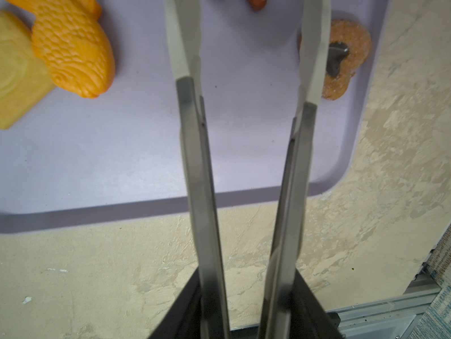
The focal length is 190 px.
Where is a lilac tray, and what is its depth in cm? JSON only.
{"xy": [85, 162], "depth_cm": 14.7}
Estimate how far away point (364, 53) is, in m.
0.14
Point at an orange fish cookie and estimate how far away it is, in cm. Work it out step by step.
Location: (70, 43)
Endpoints: (36, 56), (99, 24)
Size in the image = √((99 - 36)² + (56 - 24)²) = 71 px
Real size ≈ 3.7 cm
Distance from the camera = focal length · real size / size in the image = 190 · 3.7 / 71 = 9.9 cm
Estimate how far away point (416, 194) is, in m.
0.24
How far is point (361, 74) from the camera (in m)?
0.15
